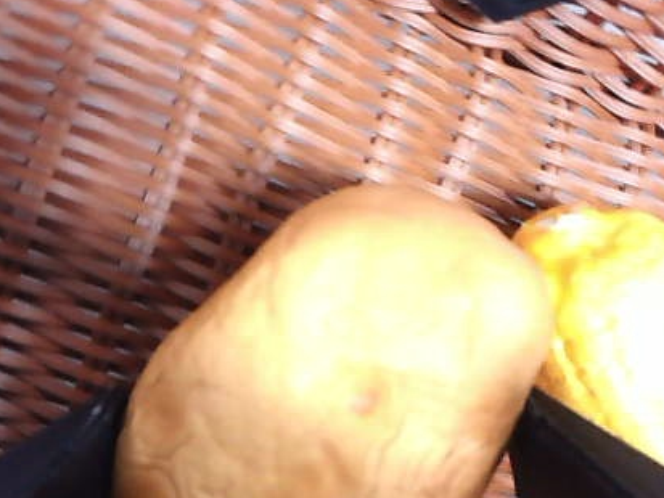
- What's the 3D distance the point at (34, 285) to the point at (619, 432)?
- 125 millimetres
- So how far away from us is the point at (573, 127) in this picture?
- 182 millimetres
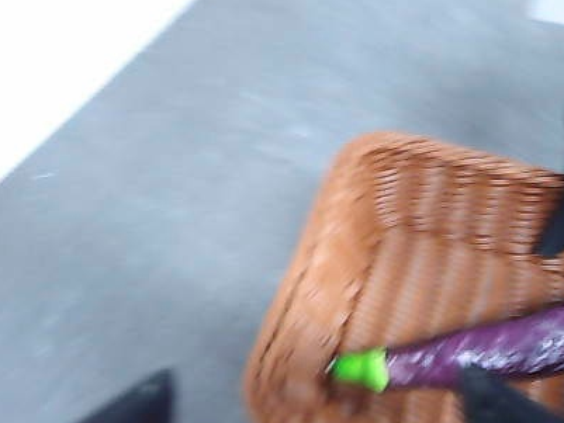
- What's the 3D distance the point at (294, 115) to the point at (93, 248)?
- 253 millimetres
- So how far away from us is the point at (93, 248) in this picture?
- 667 millimetres
